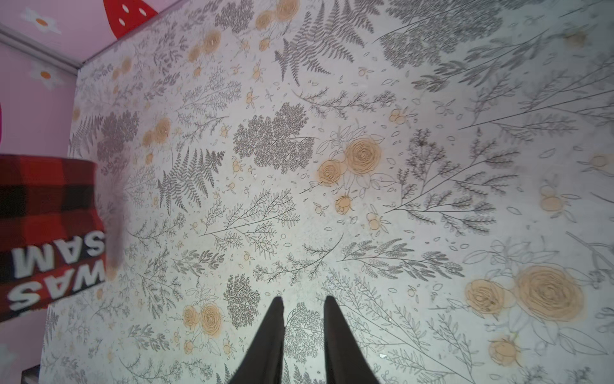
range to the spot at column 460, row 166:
203 millimetres.
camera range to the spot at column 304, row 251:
255 millimetres.
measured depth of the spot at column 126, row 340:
366 millimetres.
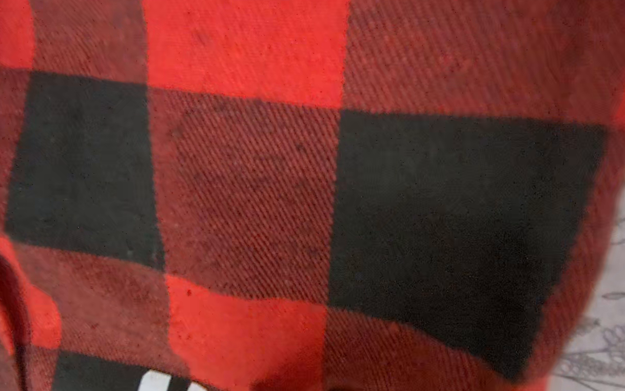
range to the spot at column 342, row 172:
83 millimetres.
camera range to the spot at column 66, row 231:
93 millimetres.
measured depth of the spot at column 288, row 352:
98 millimetres.
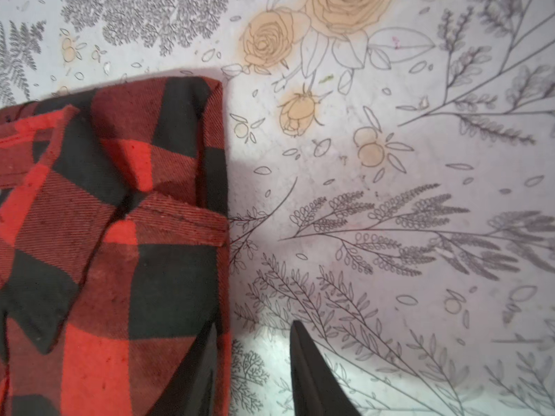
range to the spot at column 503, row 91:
99 millimetres.
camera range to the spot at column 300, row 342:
81 millimetres.
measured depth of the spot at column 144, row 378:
87 millimetres.
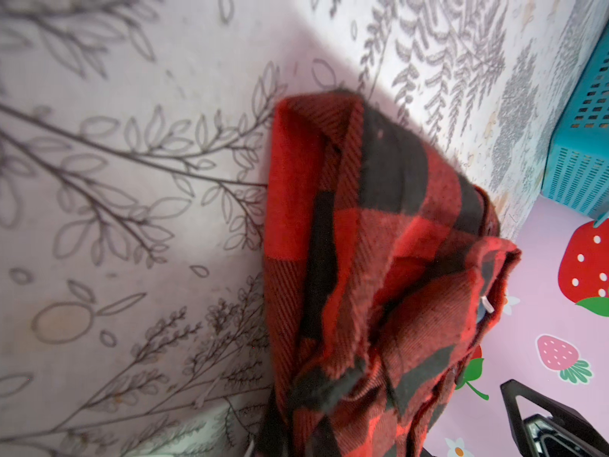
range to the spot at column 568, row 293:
557 millimetres.
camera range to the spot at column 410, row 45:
94 millimetres.
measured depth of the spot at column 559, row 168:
436 millimetres.
